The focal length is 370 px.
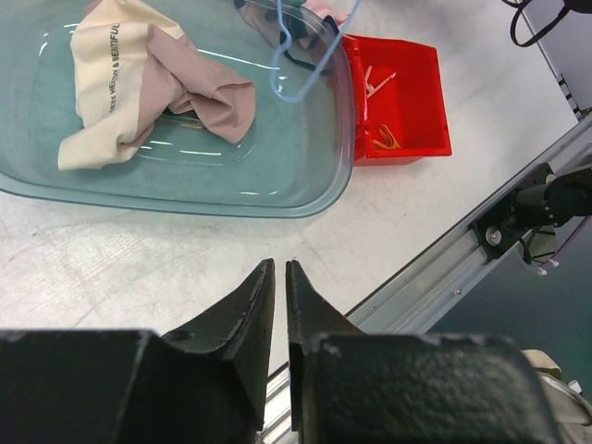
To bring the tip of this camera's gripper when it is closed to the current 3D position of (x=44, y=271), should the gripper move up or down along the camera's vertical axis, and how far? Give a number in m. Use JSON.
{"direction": "down", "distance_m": 0.028}

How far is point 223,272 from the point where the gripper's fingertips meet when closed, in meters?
0.281

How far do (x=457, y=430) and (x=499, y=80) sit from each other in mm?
702

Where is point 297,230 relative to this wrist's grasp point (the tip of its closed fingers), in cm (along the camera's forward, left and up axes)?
(30.2, -0.9, 1.1)

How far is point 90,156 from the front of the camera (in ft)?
1.130

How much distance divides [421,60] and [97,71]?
388mm

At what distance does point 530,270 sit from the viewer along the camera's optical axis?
570 millimetres

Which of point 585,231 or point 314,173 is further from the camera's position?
point 585,231

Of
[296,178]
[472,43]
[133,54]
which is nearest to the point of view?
[133,54]

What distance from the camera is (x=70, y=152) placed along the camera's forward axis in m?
0.339

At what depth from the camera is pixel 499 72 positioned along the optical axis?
1.960ft

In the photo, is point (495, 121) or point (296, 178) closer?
point (296, 178)

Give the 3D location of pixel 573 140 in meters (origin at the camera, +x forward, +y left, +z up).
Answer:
(0.640, -0.498, 0.153)

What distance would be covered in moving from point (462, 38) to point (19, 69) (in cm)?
60.5

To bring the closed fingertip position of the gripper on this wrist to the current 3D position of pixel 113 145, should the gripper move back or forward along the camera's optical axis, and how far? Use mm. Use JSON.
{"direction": "forward", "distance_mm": 199}

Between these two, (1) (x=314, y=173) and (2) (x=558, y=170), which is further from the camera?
(2) (x=558, y=170)

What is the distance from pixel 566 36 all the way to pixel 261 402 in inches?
32.63

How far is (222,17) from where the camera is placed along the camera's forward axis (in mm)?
449

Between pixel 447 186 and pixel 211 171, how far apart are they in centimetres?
34.1

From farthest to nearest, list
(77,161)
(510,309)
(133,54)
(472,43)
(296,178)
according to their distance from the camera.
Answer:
(472,43), (510,309), (296,178), (133,54), (77,161)

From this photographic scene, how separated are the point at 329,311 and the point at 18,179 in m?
0.368

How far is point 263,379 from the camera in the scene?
4.61 inches

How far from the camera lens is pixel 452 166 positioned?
543mm

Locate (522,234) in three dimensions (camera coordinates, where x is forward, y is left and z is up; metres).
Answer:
(0.559, -0.354, -0.013)

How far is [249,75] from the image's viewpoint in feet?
1.487

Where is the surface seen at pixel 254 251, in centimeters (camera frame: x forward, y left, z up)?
(43.1, 4.6, -3.0)

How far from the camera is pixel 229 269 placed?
0.420 meters
